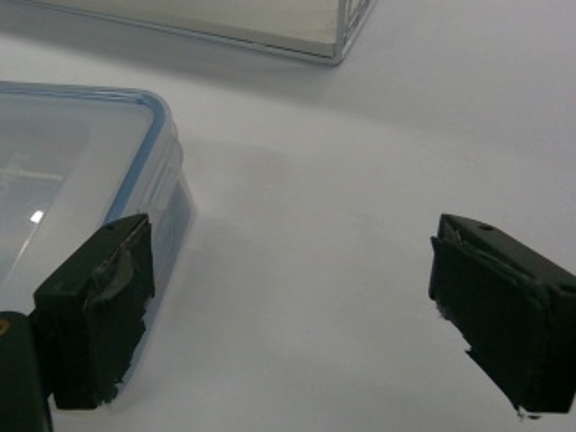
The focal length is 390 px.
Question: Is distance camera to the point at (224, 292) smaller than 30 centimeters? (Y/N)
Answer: Y.

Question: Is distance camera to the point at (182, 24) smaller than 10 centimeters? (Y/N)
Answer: N.

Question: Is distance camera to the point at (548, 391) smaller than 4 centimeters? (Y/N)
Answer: N.

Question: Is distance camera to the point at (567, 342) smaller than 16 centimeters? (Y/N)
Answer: Y.

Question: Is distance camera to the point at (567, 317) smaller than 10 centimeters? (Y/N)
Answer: Y.

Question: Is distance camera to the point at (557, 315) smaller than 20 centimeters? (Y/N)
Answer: Y.

